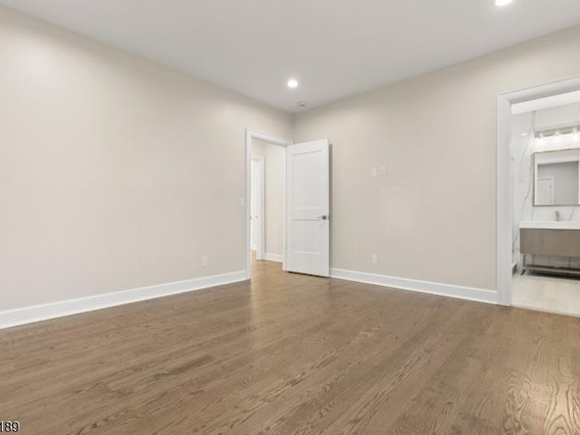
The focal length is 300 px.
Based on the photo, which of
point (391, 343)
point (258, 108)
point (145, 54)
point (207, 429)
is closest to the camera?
point (207, 429)

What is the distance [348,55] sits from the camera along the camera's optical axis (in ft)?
11.1

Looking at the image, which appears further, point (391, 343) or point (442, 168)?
point (442, 168)

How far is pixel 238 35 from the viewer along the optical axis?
2984 mm

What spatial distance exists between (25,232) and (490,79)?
4916 mm

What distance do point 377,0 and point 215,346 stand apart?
120 inches

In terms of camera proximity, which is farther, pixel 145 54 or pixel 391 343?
pixel 145 54

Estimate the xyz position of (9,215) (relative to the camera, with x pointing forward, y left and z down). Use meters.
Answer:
(2.60, 2.42, -0.01)

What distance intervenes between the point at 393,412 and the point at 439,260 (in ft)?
8.63

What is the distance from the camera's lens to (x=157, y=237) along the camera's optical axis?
3.56 meters

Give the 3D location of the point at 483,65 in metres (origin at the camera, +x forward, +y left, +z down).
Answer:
(3.34, -2.18, -1.70)

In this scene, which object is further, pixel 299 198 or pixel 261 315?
pixel 299 198

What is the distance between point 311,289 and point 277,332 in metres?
1.52

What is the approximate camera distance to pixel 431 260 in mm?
3730

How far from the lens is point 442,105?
3653mm

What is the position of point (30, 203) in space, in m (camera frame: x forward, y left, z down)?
(2.70, 2.34, -0.12)

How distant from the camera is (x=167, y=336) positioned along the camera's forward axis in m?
2.37

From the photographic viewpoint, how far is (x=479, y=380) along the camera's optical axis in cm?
171

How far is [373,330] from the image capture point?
2478 mm

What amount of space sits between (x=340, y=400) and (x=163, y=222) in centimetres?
288

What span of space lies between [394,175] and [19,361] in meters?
4.13

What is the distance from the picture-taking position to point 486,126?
3322 mm

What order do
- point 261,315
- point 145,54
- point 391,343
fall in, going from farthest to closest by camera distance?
point 145,54 → point 261,315 → point 391,343
